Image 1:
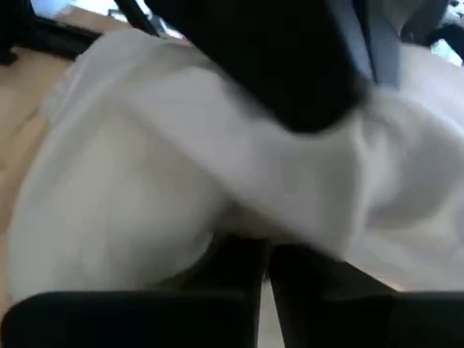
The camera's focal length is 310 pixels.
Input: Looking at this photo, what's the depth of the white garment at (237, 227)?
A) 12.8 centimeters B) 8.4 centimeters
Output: B) 8.4 centimeters
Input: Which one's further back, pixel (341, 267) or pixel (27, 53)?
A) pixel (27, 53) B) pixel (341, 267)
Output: A) pixel (27, 53)
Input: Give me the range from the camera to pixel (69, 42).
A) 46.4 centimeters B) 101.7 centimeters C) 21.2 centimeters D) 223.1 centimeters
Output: A) 46.4 centimeters
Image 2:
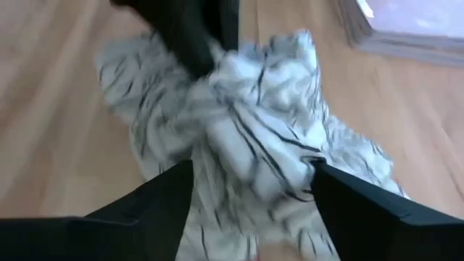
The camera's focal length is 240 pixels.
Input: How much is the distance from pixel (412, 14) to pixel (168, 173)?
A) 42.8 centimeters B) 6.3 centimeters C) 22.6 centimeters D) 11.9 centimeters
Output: A) 42.8 centimeters
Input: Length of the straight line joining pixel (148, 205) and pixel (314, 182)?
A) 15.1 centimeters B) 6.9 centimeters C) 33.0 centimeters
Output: B) 6.9 centimeters
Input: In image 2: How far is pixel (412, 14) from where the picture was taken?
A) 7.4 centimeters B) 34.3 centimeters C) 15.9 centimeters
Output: B) 34.3 centimeters
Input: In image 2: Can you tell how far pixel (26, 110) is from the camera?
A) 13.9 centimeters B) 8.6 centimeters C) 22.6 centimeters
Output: C) 22.6 centimeters
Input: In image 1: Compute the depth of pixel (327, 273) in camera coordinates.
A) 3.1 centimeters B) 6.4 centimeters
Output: B) 6.4 centimeters
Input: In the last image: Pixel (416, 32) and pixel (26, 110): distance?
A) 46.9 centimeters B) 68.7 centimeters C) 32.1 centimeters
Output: A) 46.9 centimeters
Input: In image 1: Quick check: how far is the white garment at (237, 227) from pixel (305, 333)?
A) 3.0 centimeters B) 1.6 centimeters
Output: A) 3.0 centimeters
